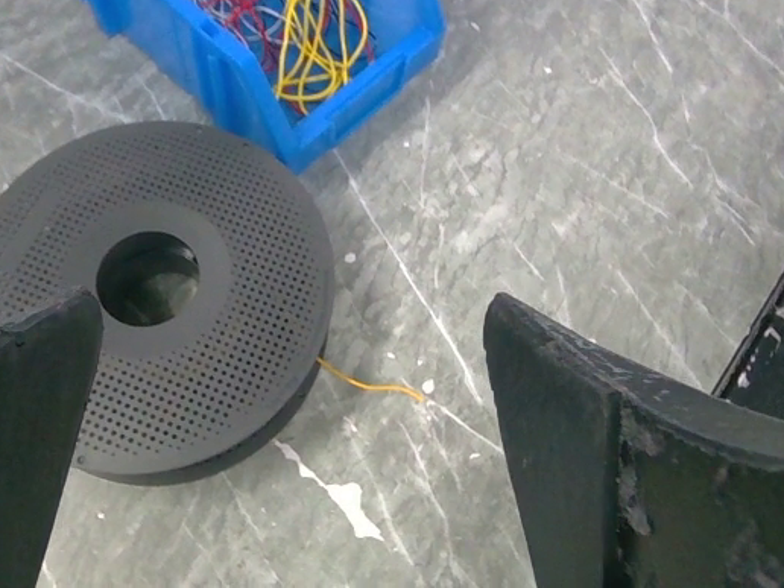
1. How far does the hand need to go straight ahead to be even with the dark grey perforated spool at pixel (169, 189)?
approx. 170 mm
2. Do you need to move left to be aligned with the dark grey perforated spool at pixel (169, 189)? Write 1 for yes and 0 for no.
1
